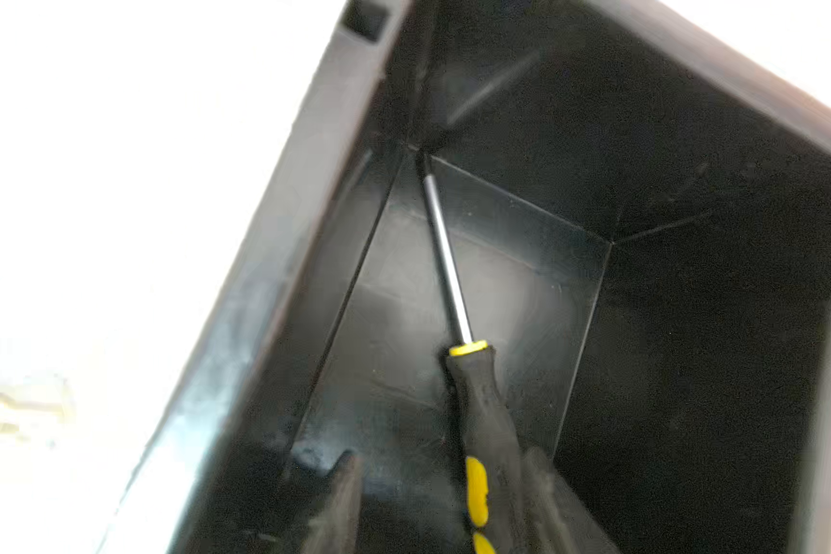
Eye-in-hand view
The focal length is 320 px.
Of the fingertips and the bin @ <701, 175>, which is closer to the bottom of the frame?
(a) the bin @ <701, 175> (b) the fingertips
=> b
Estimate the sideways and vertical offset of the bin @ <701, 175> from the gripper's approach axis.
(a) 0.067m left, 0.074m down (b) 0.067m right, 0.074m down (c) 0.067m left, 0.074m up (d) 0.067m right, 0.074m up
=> d
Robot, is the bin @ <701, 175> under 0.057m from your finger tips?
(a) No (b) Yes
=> a
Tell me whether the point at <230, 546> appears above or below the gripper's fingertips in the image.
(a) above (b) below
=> b
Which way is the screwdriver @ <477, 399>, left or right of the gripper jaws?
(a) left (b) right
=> b
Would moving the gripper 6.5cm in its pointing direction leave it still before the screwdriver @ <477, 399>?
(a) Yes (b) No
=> b
